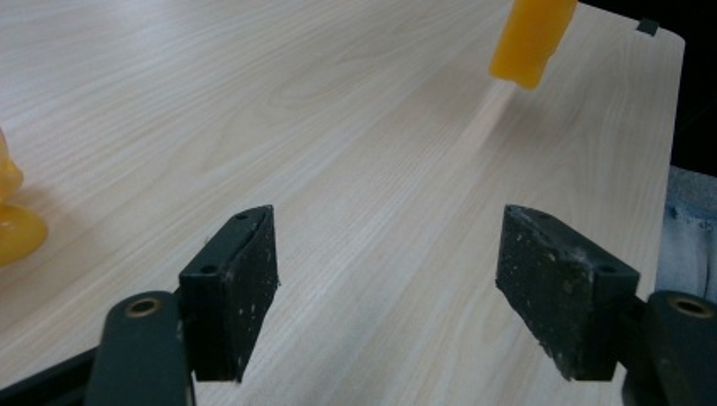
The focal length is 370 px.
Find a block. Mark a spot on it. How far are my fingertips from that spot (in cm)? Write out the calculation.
Where the fingertips would meet: at (389, 227), depth ≈ 11.4 cm
Block: at (531, 39), depth ≈ 20.0 cm
Forward = object depth − fingertip depth = 20.0 − 11.4 = 8.6 cm
Right of the fingertips ≈ 8.5 cm
Down from the fingertips ≈ -9.7 cm
Distance = √(forward² + right² + down²) = √(8.6² + 8.5² + (-9.7)²) = 15.5 cm
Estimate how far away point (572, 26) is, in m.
0.425
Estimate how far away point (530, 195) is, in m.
0.235
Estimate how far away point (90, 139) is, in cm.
22.0
